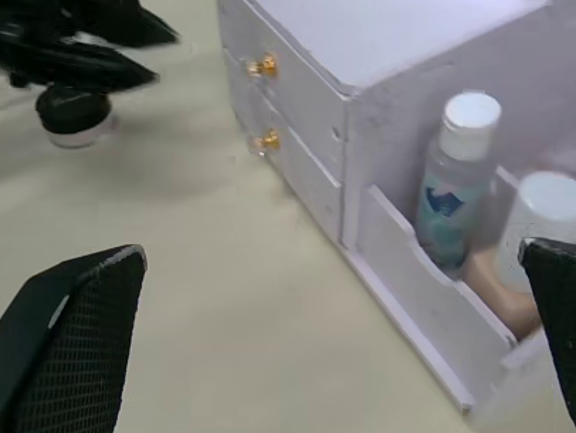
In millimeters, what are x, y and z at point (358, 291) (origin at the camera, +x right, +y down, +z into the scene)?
(39, 41, 308)

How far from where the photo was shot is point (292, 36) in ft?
0.87

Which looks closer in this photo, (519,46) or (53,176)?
(519,46)

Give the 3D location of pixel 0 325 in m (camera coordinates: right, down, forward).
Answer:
(-0.035, 0.013, 0.067)

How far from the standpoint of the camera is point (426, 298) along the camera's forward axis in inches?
10.19

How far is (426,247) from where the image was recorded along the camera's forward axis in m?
0.28

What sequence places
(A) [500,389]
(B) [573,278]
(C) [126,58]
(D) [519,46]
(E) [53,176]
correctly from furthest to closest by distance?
(E) [53,176] → (C) [126,58] → (D) [519,46] → (A) [500,389] → (B) [573,278]

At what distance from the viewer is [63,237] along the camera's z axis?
33.6 cm

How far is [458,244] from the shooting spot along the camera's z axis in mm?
267

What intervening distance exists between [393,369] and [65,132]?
268 millimetres

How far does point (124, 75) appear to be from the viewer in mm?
310

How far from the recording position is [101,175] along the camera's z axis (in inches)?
14.62

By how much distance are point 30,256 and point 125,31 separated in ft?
0.50

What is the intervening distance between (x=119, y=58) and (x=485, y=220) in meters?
0.21

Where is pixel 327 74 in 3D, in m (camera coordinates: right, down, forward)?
(0.017, -0.063, 0.248)

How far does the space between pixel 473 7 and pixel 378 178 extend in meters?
0.10

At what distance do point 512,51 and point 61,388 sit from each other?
10.12 inches

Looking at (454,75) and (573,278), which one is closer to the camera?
(573,278)

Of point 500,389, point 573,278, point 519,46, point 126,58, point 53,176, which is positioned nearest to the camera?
point 573,278

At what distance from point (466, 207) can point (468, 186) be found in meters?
0.01

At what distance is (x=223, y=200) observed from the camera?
355 mm

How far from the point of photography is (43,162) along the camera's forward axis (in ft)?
1.25

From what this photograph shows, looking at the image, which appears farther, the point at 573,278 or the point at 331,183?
the point at 331,183
